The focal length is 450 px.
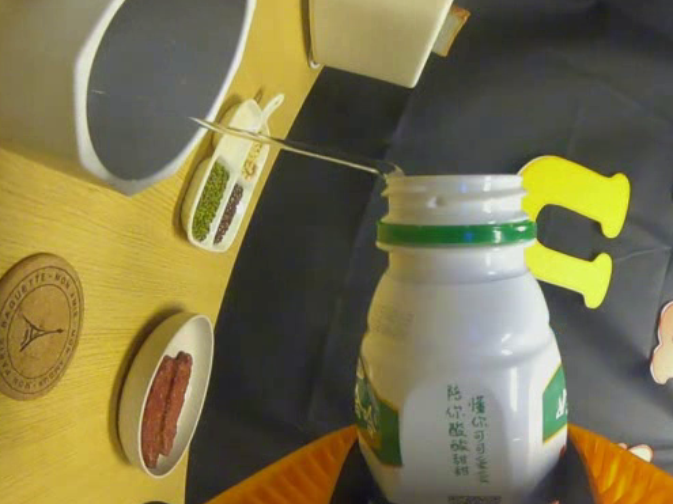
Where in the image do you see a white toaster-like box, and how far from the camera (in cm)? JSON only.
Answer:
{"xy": [384, 6], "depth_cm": 41.6}

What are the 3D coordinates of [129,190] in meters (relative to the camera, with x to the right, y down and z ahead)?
(-0.063, -0.020, 0.122)

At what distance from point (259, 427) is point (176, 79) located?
784 mm

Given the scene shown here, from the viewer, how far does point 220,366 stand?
0.783 metres

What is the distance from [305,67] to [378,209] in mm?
327

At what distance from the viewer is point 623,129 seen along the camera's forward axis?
2.837ft

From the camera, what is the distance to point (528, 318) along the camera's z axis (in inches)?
3.73

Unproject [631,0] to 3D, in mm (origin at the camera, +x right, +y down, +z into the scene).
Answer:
(662, -737, 752)

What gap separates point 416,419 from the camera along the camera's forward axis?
95mm

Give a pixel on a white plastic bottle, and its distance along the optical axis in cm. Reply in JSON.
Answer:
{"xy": [458, 386], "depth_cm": 9.0}

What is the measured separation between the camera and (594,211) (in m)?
0.855

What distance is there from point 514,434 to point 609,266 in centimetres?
94.7

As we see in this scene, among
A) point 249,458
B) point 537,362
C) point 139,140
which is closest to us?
point 537,362

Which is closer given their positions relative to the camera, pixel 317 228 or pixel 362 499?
pixel 362 499

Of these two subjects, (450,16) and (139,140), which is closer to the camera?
(139,140)

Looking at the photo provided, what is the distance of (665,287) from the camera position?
0.863m

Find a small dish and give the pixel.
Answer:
(195, 329)

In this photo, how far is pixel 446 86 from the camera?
0.842 meters

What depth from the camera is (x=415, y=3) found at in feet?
1.331

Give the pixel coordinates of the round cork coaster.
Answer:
[31, 326]

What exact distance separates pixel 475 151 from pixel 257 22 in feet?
1.941
